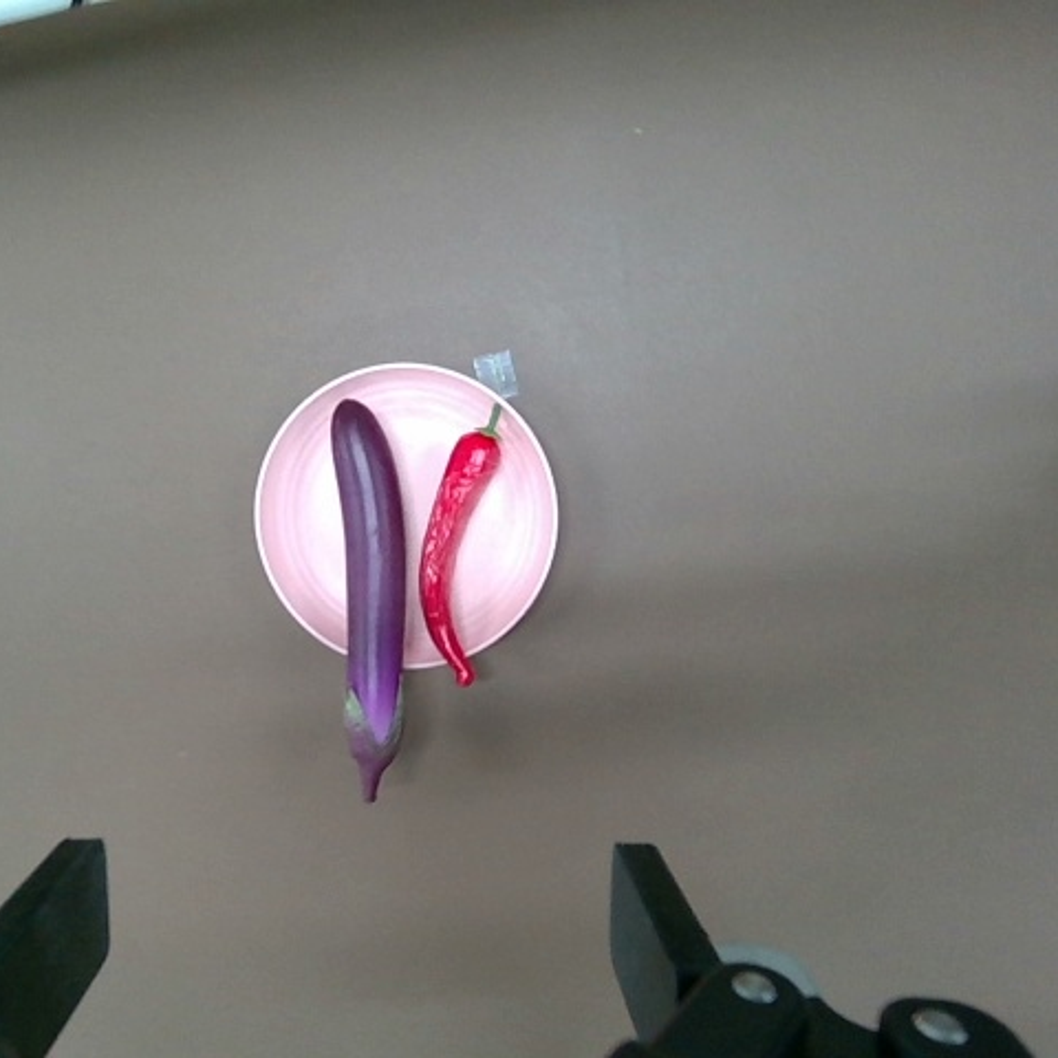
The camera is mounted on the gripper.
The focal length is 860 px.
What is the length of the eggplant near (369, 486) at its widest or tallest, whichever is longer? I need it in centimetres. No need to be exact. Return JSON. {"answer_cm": 23}
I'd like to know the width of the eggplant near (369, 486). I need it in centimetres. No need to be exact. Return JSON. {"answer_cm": 4}
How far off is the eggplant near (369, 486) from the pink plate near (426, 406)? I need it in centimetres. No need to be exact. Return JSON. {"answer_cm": 7}
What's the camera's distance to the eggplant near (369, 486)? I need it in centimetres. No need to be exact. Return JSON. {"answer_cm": 53}
